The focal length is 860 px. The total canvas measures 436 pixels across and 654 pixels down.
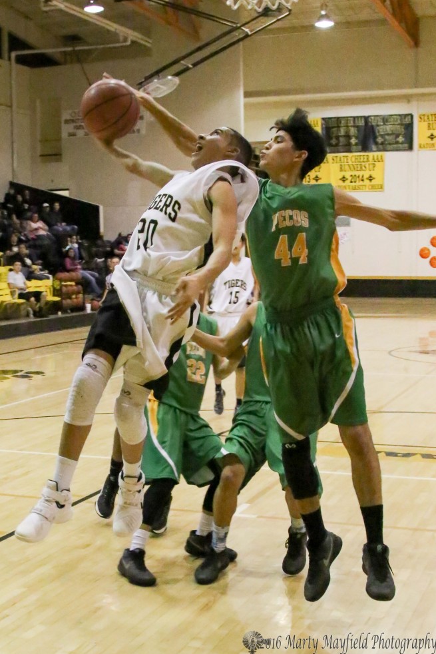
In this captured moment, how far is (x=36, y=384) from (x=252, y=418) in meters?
5.49

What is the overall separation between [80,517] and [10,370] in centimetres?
590

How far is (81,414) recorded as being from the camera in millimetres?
3279

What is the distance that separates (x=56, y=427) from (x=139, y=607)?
3709mm

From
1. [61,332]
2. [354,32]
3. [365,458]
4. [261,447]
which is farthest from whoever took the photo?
[354,32]

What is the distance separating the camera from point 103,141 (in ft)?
12.7

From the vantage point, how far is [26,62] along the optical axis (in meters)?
22.5

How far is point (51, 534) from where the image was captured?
14.5 ft

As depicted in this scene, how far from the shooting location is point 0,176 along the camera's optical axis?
69.9ft

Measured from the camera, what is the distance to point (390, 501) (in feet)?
16.2

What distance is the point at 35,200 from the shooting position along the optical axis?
20643 mm

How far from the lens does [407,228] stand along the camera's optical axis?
3.30 meters

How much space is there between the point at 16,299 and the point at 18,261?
1321 millimetres

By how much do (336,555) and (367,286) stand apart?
61.9ft

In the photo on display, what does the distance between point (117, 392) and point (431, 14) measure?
15336mm

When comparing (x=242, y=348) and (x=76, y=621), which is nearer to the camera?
(x=76, y=621)

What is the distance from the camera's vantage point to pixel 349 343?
332 centimetres

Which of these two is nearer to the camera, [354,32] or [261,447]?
[261,447]

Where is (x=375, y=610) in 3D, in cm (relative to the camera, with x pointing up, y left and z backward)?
(-113, -63, -345)

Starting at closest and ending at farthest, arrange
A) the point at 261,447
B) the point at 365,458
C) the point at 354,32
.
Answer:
the point at 365,458 < the point at 261,447 < the point at 354,32

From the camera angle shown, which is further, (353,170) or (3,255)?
(353,170)

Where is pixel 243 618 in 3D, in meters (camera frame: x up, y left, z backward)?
(-1.14, -0.10, -3.37)

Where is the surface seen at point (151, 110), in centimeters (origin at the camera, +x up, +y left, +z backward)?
(101, 31, -402)
